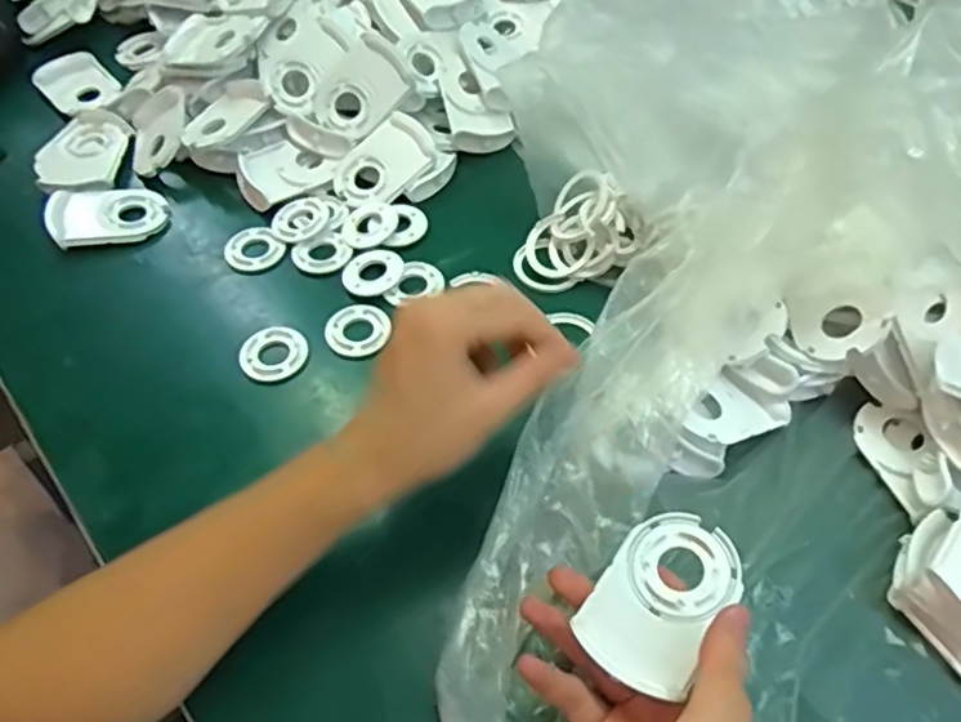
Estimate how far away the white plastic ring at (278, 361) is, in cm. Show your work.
Edge pixels: (238, 353), (309, 353)
Real size ≈ 4.8 cm
Apparent size = 309 - 238 = 71 px
Focal length ≈ 740 px
Distance from the camera = focal length · real size / apparent size = 740 · 4.8 / 71 = 50.0 cm
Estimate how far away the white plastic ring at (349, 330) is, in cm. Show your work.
Edge pixels: (323, 331), (391, 331)
Real size ≈ 4.7 cm
Apparent size = 391 - 323 = 68 px
Distance from the camera = focal length · real size / apparent size = 740 · 4.7 / 68 = 51.1 cm
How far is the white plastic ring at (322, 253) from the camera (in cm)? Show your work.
Edge pixels: (295, 265), (348, 246)
Real size ≈ 4.3 cm
Apparent size = √((348 - 295)² + (265 - 246)²) = 56 px
Distance from the camera = focal length · real size / apparent size = 740 · 4.3 / 56 = 56.8 cm
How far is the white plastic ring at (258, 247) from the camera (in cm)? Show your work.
Edge pixels: (223, 249), (286, 249)
Real size ≈ 4.8 cm
Apparent size = 286 - 223 = 63 px
Distance from the camera = focal length · real size / apparent size = 740 · 4.8 / 63 = 56.4 cm
